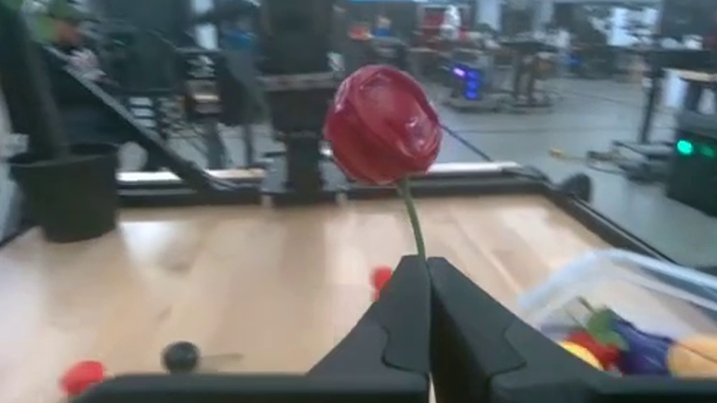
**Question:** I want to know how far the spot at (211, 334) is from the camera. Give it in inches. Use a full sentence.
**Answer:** From the lens, the spot at (211, 334) is about 15.4 in away.

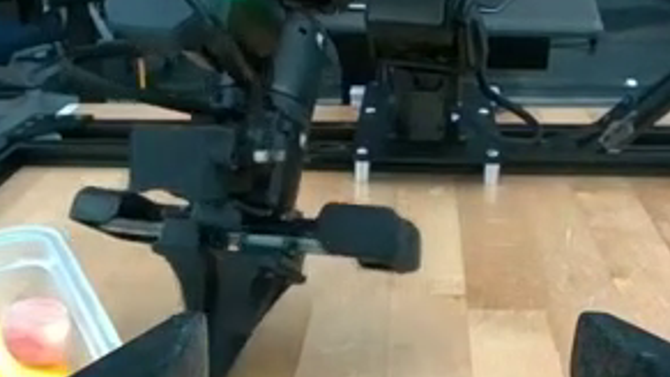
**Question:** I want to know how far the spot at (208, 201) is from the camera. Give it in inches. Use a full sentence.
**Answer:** From the lens, the spot at (208, 201) is about 13.4 in away.

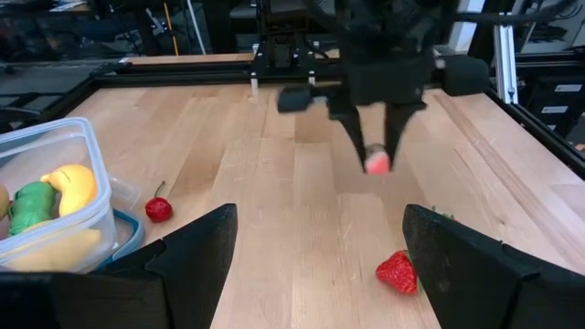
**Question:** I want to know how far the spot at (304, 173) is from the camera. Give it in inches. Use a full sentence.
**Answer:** From the lens, the spot at (304, 173) is about 14.0 in away.

